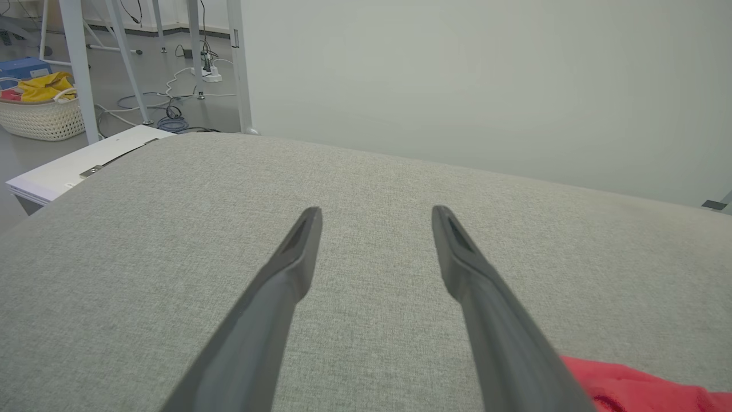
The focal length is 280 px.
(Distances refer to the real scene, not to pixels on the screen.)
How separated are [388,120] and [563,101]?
1.172 feet

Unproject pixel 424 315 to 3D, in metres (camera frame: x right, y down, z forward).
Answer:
(0.043, 0.088, 0.204)

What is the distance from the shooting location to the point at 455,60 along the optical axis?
53.6 centimetres

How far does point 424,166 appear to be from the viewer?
0.403 metres

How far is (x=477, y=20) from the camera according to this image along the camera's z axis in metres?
0.492

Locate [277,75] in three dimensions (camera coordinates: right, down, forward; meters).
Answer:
(-0.193, -0.261, 0.600)

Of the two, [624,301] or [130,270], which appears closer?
[130,270]

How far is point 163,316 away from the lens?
0.181 m

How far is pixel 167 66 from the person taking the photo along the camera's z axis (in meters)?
1.792

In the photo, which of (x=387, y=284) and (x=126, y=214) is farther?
(x=126, y=214)

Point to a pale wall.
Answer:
(457,86)

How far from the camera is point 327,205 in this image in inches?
11.38

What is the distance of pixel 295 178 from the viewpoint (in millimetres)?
325

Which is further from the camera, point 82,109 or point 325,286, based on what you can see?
point 82,109

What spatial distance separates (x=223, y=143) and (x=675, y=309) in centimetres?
53.6

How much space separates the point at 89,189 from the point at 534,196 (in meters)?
0.529

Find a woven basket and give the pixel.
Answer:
[39,114]

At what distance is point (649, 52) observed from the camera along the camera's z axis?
47.9cm

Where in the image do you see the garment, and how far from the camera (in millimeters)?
(640, 389), 159 millimeters

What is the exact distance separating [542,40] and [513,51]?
1.95 inches
